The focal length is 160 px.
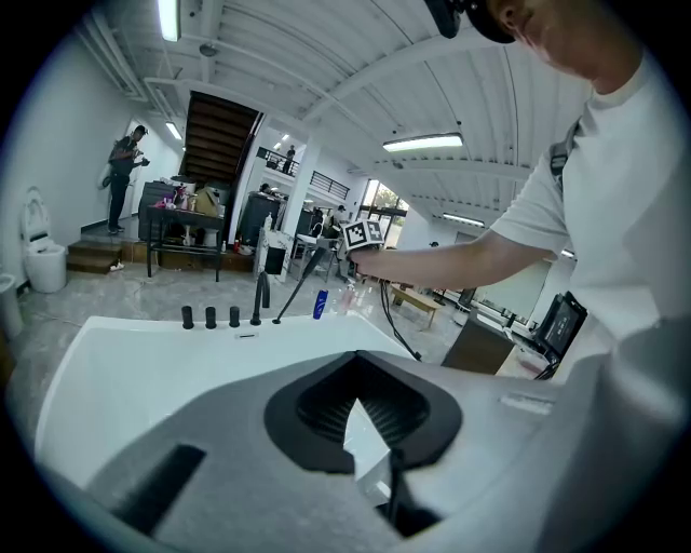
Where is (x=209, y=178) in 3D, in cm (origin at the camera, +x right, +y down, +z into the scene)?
(-332.9, -227.4, 284.1)

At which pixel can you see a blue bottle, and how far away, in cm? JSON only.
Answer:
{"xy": [320, 305], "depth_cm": 91.2}

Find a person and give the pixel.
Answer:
(124, 178)

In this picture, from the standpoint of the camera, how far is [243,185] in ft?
7.508

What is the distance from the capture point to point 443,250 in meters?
0.331

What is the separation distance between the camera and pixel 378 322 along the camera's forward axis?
2.518 metres

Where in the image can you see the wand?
(302, 286)

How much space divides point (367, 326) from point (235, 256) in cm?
242.8

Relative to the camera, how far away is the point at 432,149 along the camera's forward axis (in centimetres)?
216.2

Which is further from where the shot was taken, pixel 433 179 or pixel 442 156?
pixel 433 179

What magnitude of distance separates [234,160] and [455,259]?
14.755ft

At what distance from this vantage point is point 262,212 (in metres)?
2.561

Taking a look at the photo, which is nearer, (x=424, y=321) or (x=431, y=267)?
(x=431, y=267)

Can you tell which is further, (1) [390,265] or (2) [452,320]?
(2) [452,320]

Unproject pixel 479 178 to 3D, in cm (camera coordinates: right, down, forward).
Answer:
(240.9, -177.6, 229.9)

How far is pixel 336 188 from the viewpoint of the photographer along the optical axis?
5.765m

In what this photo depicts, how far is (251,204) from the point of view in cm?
242.9

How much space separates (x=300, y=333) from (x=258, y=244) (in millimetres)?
2198

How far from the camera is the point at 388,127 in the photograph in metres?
2.022

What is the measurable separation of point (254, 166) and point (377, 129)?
268.8cm
